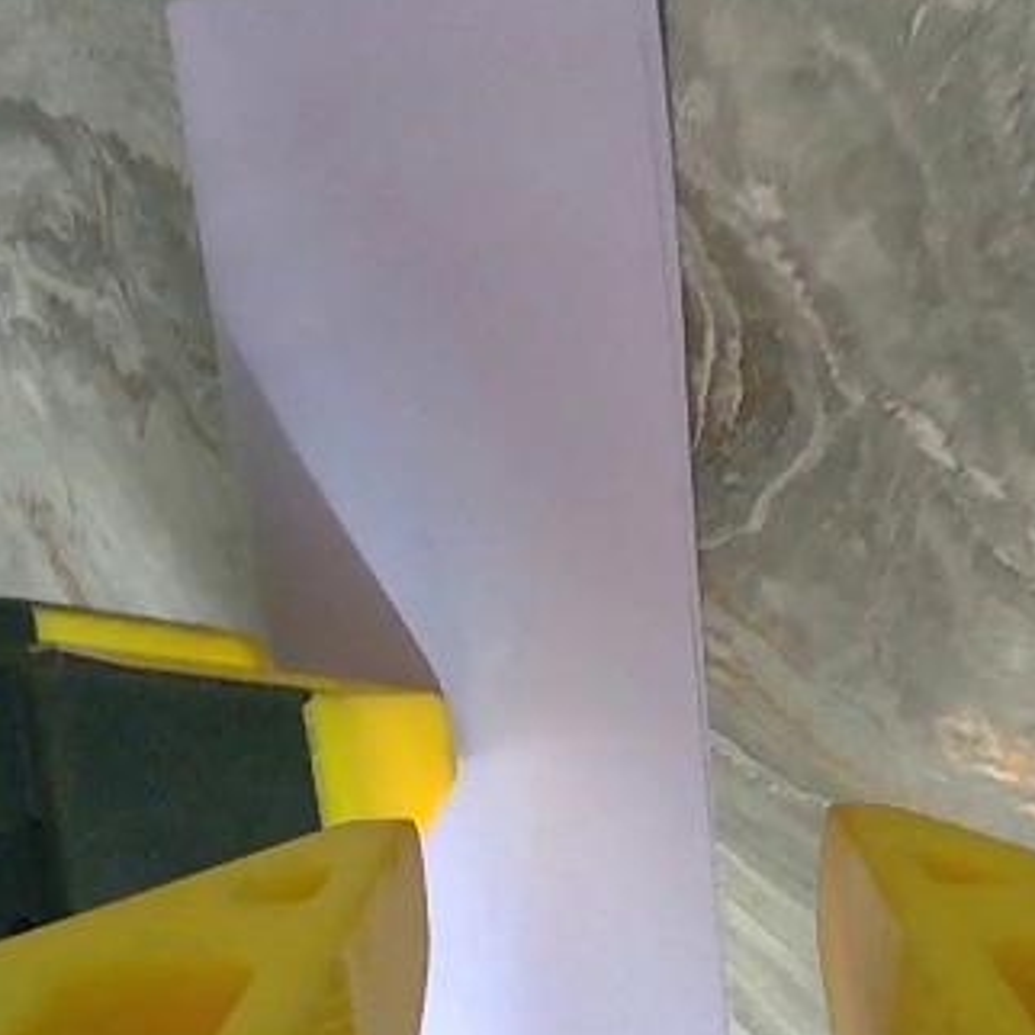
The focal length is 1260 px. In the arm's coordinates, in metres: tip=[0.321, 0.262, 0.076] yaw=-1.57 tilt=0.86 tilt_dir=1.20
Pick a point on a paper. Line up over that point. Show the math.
Paper: at (464, 332)
Spot straight below the gripper: (1028, 663)
Error right in the picture ≈ -0.093 m
Error up in the picture ≈ 0.029 m
Picture right, in the arm's axes = (cos(yaw), sin(yaw)) = (cos(-1.57), sin(-1.57)) = (0.001, -1.000)
Picture up, in the arm's axes = (-sin(yaw), cos(yaw)) = (1.000, 0.001)
Move = error right × picture right + error up × picture up = -0.093 × (0.001, -1.000) + 0.029 × (1.000, 0.001) = (0.029, 0.093) m
Goal = tip + move = (0.321, 0.262) + (0.029, 0.093) = (0.350, 0.355) m
Distance to move = √(0.029² + 0.093²) = 0.097 m
Lined up before moving (within 0.02 m)? 0.097 ≥ 0.02, so no
